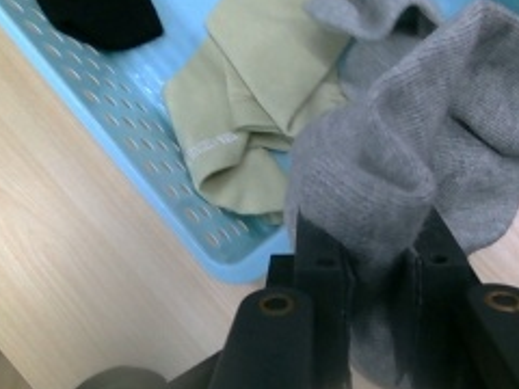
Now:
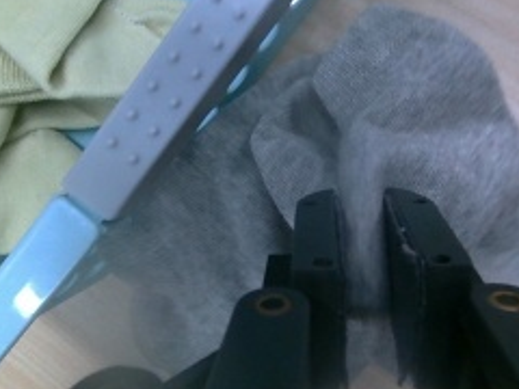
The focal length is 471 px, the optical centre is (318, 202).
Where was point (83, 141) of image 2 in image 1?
[279, 156]
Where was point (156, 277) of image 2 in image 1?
hidden
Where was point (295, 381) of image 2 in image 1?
on the gripper
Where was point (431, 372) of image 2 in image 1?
on the gripper
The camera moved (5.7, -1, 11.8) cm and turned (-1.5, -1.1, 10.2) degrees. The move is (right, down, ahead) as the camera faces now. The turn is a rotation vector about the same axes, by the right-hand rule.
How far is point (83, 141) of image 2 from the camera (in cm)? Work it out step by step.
Match in image 1: (279, 156)
Lens distortion: small
Without the rotation = (279, 156) rotated by (1.5, 1.1, -10.2) degrees = (279, 151)
Disparity in x = 279 - 83 = 196 px
Pixels from centre = 279 - 318 = -39 px
Depth = (focal length × move right - pixels from centre × move ahead) / disparity = (471 × 5.7 - (-39) × 11.8) / 196 = (2684.7 - (-460.2)) / 196 = 3144.9 / 196 = 16.0 cm
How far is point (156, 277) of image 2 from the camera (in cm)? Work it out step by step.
Match in image 1: hidden, so can't triangulate
Estimated depth ≈ 16.0 cm
